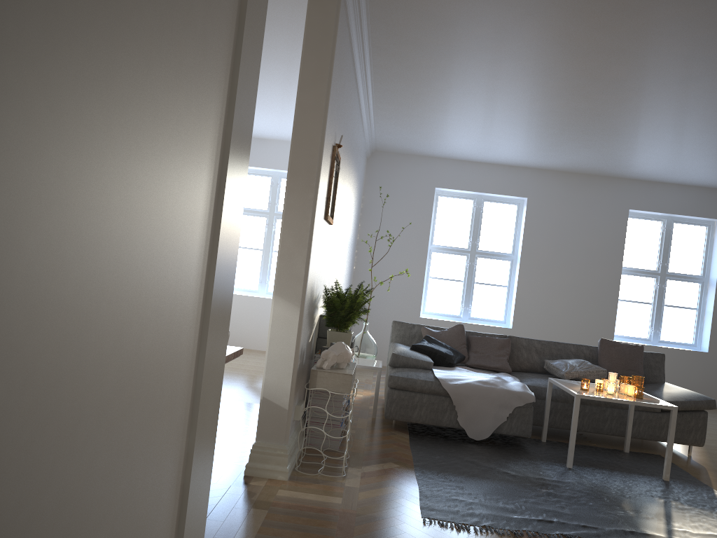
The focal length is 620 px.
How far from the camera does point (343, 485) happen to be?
10.8 ft

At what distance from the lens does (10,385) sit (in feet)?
1.68

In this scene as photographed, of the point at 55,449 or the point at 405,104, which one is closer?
the point at 55,449

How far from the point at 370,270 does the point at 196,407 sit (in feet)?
15.6

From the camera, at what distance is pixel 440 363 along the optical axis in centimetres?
518

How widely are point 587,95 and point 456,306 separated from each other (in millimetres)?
3857

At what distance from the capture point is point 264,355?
779 centimetres

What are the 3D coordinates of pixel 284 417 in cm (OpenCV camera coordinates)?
(-39, 74, 330)

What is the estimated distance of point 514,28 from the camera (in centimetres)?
392

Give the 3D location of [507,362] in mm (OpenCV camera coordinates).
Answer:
(1342, 751, 5573)

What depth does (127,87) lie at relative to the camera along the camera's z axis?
0.66 metres

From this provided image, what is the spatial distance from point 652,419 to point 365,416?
2287 mm

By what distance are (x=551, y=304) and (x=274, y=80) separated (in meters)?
4.59

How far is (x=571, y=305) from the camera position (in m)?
8.04

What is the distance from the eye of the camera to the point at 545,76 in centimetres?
469

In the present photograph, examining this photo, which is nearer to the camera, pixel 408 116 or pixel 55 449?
pixel 55 449

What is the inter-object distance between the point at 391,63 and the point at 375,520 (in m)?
3.40

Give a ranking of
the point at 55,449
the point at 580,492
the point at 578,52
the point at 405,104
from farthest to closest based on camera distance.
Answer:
the point at 405,104 → the point at 578,52 → the point at 580,492 → the point at 55,449

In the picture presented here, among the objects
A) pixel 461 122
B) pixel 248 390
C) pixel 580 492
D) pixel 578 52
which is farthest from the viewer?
pixel 461 122

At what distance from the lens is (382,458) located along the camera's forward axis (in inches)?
153

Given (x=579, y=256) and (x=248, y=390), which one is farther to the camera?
(x=579, y=256)

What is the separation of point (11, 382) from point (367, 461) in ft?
11.3

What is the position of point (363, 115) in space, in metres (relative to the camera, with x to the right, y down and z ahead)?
(0.04, -1.60, 6.08)
